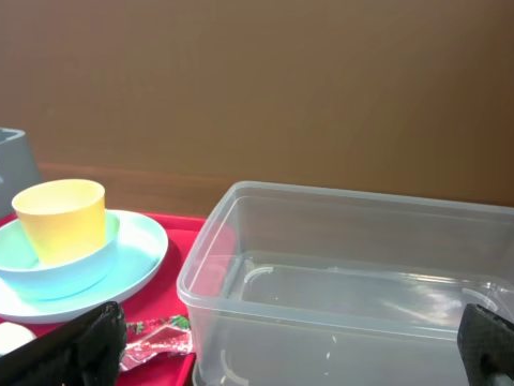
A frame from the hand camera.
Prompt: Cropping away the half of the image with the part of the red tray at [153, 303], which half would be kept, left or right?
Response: right

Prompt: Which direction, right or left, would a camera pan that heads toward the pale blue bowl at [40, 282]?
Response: left

